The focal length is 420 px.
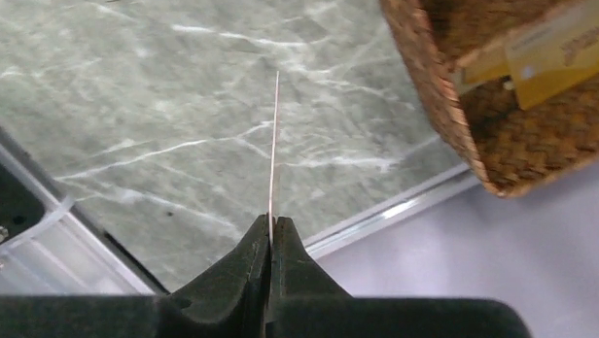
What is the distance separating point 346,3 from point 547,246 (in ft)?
0.724

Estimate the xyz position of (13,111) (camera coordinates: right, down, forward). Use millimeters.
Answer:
(-190, -38, 273)

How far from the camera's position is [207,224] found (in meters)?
0.333

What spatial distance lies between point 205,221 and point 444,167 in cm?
19.0

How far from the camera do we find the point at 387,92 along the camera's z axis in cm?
29.0

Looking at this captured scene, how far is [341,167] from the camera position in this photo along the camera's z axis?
0.317m

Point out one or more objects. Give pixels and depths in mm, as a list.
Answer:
- basket (542, 147): 264 mm
- card (274, 147): 301 mm

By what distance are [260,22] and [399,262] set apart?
22.2 centimetres

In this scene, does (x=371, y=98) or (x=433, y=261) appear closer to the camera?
(x=371, y=98)

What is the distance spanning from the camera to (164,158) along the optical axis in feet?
0.987

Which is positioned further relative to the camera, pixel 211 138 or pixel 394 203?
pixel 394 203

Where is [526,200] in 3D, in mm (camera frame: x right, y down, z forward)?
(183, 26, 343)

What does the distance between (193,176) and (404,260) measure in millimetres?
186

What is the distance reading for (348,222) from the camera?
34.5 cm

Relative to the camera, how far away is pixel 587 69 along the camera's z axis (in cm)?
28.9

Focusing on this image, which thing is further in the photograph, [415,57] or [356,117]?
[356,117]

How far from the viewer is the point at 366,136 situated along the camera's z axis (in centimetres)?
30.6

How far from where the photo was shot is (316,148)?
1.008 feet
